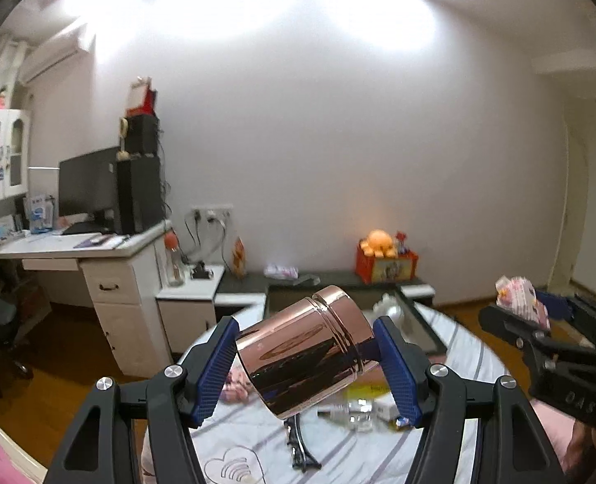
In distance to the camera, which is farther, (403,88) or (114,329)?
(403,88)

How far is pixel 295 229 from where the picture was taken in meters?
1.423

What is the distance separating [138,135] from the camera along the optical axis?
3.091 feet

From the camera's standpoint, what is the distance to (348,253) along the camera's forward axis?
1.499 metres

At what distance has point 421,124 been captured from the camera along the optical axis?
52.14 inches

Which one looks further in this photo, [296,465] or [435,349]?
[435,349]

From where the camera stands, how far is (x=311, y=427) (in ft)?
0.794

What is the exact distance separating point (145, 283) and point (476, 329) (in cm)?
205.4

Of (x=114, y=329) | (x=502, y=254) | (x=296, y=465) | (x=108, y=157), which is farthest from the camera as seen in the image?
(x=502, y=254)

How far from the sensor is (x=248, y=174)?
4.305 ft

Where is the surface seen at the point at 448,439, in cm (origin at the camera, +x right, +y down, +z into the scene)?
(3.6, 4.7, 3.9)

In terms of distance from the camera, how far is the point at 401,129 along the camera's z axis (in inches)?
52.18

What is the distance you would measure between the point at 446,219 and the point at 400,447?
1.637 meters

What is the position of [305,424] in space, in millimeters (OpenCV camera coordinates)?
(8, 216, 247)

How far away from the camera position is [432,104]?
1.293m

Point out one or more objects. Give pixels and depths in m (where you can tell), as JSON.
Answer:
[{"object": "black hair clip", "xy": [300, 449], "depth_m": 0.206}, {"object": "desk", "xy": [83, 247]}, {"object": "clear bottle", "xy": [357, 412]}, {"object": "yellow pack", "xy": [368, 389], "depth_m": 0.290}, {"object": "shiny rose-gold metal jar", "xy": [306, 354], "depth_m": 0.087}, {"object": "striped bed sheet", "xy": [351, 470], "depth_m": 0.180}]

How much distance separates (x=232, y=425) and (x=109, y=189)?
1.351 metres

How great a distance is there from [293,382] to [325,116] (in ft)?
4.595
